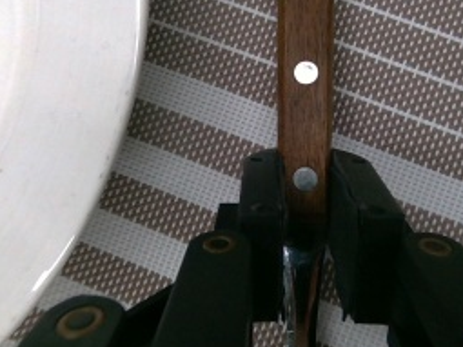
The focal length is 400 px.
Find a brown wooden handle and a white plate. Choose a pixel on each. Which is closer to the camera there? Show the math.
Brown wooden handle: at (316, 8), depth ≈ 8.4 cm
White plate: at (15, 9), depth ≈ 10.7 cm
Depths: 8.4 < 10.7
Answer: brown wooden handle
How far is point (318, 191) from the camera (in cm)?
8.6
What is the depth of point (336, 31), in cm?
11.4
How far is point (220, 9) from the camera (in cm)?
11.6
